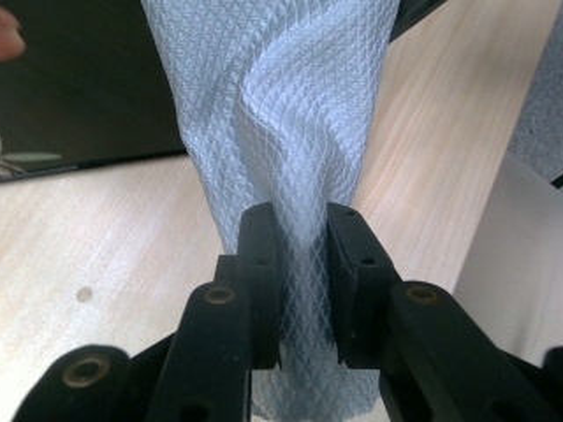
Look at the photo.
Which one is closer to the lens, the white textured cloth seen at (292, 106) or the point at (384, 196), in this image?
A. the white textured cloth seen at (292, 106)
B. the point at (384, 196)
A
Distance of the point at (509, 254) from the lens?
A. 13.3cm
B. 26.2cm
B
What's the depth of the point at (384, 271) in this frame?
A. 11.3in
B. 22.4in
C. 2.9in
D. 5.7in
C
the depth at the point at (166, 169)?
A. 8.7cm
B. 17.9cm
B
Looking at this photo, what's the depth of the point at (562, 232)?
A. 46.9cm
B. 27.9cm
B
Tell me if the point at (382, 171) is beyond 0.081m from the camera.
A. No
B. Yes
B
